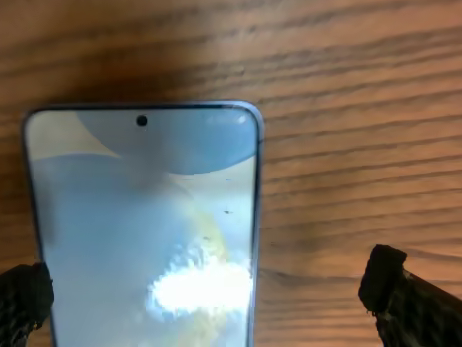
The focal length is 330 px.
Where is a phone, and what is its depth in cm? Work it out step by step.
Position in the image: (144, 170)
Edge pixels: (35, 224), (257, 224)
Size in the image = 257 - 35 = 222 px
True size: about 7.4 cm
Depth = focal length * true size / size in the image = 330 * 7.4 / 222 = 11.0 cm
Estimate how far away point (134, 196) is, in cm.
10.3
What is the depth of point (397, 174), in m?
0.12
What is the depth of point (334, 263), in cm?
12.9
